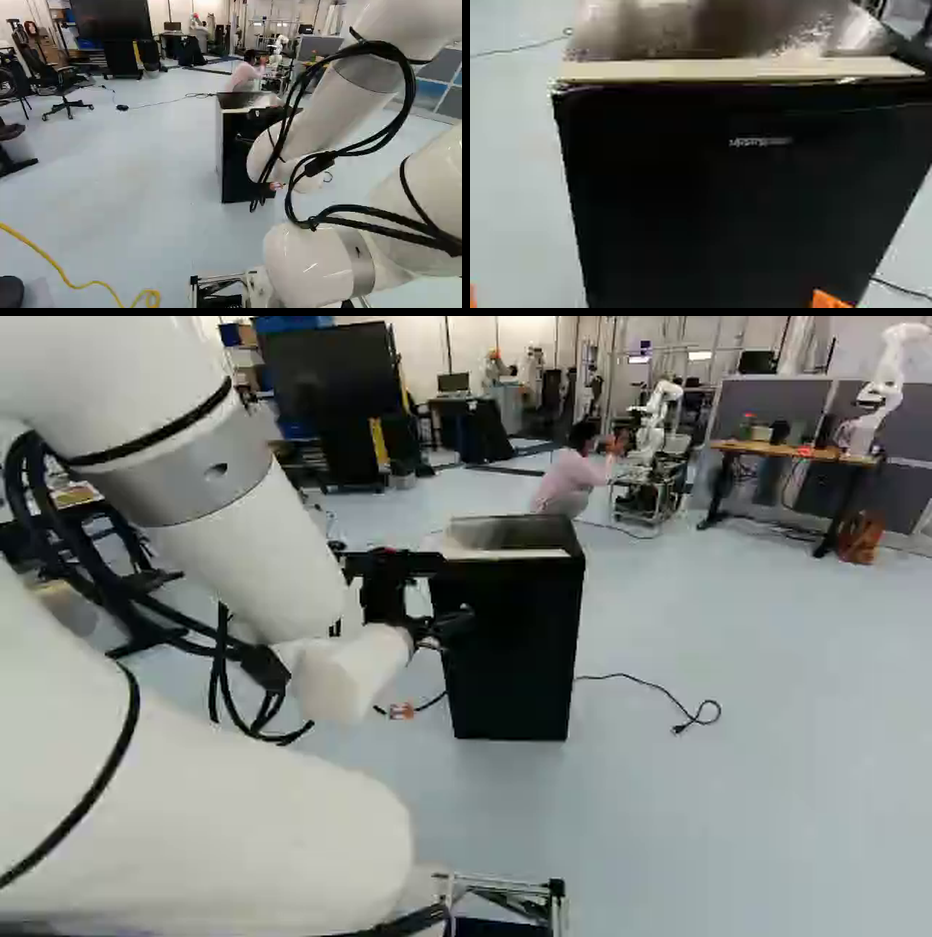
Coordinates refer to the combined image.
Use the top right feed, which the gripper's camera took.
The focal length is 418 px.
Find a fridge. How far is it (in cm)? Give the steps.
Pixel: (736, 223)
Endpoints: (571, 208), (919, 189)
Size in pixels = sqrt((919 - 571)**2 + (208 - 189)**2) = 349 px
Actual size ~ 45.6 cm
Distance from the camera = focal length * actual size / size in pixels = 418 * 45.6 / 349 = 54.6 cm
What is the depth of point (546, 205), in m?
1.512
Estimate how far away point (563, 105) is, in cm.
46.1
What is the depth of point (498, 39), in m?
2.847
